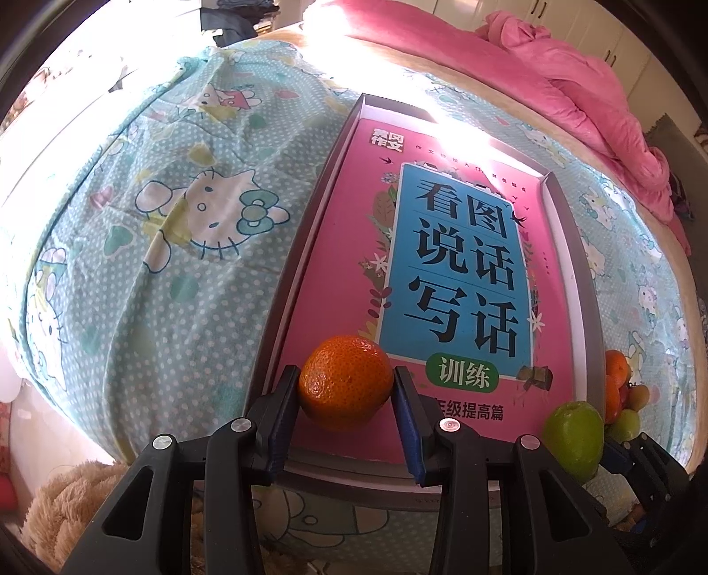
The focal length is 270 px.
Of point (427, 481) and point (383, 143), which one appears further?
point (383, 143)

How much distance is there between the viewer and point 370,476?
0.380ft

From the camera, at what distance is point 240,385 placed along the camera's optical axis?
0.12m

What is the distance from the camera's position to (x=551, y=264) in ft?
0.63

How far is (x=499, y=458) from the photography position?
0.06 meters

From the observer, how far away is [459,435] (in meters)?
0.07

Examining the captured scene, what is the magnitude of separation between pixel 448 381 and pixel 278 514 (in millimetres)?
121

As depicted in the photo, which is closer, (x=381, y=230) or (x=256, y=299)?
(x=256, y=299)

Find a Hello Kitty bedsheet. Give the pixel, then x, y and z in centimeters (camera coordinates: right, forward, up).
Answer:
(155, 265), at (-11.9, 13.6, 2.3)

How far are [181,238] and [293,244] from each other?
0.273 ft

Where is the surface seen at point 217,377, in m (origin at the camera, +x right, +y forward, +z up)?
(-0.067, 0.124, -0.038)

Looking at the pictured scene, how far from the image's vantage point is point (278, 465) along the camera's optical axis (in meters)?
0.07

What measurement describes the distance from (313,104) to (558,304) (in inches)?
11.48

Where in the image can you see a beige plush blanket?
(66, 508)

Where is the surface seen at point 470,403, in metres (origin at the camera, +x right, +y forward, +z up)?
(0.070, 0.137, -0.057)

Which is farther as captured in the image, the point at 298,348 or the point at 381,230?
the point at 381,230

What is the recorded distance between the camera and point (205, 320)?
132mm

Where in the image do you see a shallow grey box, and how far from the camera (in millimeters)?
(305,230), 144 millimeters

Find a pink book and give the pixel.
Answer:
(442, 274)

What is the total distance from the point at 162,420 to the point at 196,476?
0.07 meters

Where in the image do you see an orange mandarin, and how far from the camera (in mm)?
(346, 382), 94 mm

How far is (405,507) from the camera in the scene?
88mm
